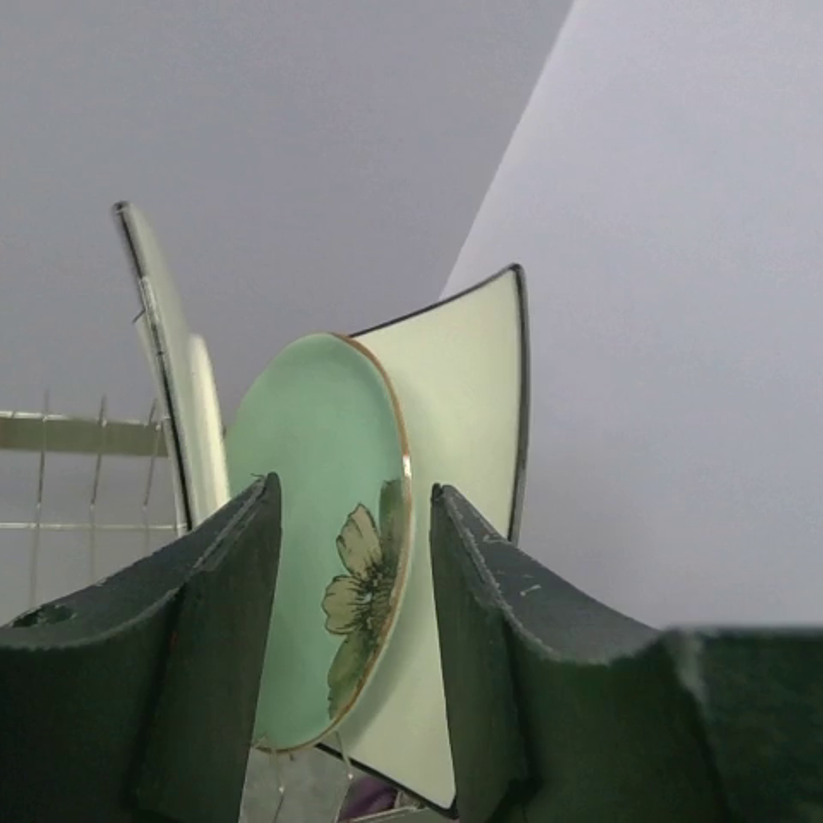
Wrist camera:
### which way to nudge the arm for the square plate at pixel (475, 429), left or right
Right, judging by the image.

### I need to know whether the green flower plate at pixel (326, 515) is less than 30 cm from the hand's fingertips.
yes

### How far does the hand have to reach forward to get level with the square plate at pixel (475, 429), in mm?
100 mm from the fingertips.

